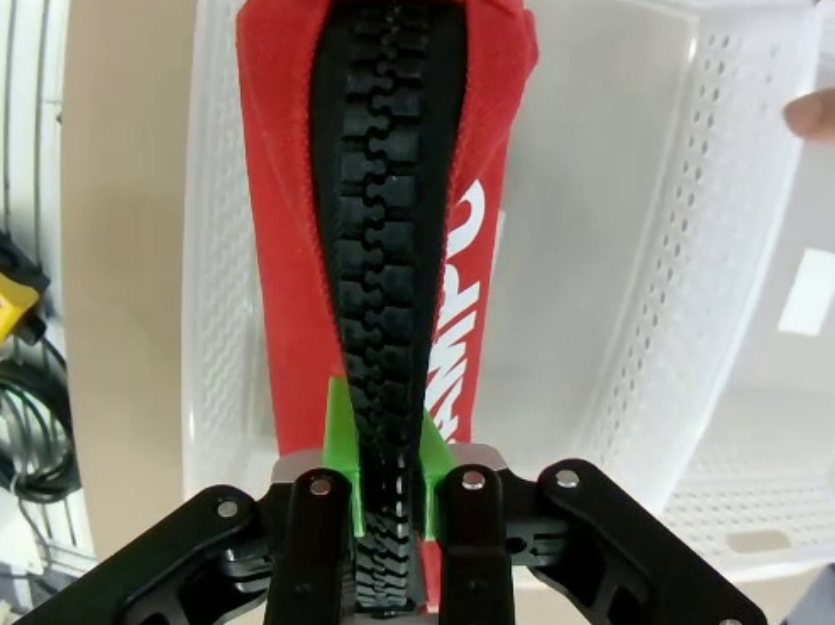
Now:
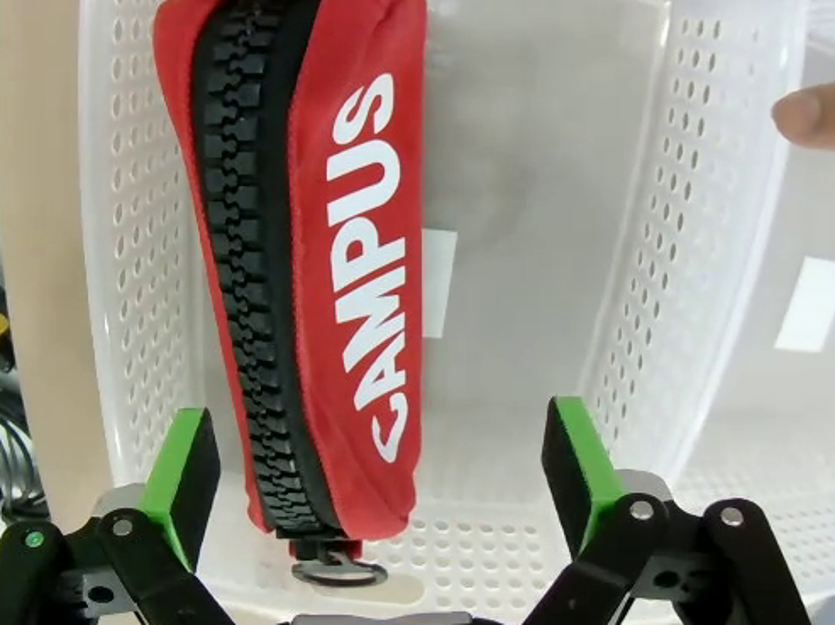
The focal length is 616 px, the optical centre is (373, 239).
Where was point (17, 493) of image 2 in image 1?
[31, 469]
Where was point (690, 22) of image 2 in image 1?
[716, 36]
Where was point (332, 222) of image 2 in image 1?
hidden
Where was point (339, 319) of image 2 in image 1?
hidden
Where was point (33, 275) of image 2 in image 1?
[92, 243]
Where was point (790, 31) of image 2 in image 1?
[806, 48]
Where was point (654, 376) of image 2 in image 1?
[677, 345]
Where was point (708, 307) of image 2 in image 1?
[729, 281]
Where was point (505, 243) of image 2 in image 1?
[547, 224]
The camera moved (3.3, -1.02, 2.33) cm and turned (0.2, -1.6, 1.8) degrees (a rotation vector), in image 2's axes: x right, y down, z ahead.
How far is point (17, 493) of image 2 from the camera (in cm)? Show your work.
Match in image 1: (31, 469)
Lens distortion: too large to triangulate
Depth by eye: about 47.7 cm
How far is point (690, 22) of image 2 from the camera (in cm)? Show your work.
Match in image 1: (716, 36)
Lens distortion: too large to triangulate
Depth by eye: about 20.2 cm
